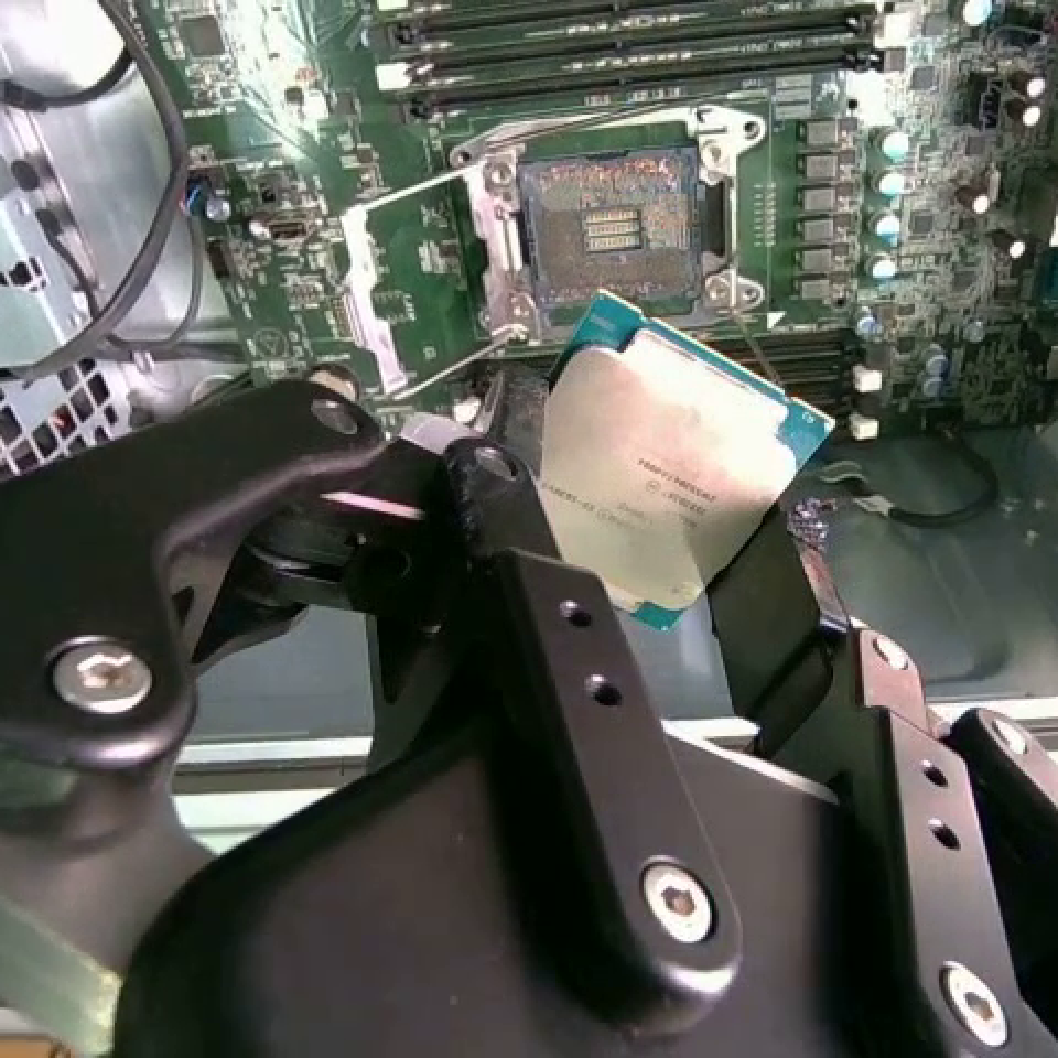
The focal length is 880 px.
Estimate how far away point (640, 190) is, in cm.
29.0
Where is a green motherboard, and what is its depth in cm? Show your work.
Pixel: (799, 177)
Edge pixels: (206, 216), (1026, 216)
Size in pixels = 1026 − 206 = 820 px
Actual size ≈ 28.0 cm
Depth = focal length × actual size / size in pixels = 880 × 28.0 / 820 = 30.0 cm
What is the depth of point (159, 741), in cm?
6.0
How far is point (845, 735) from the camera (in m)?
0.104
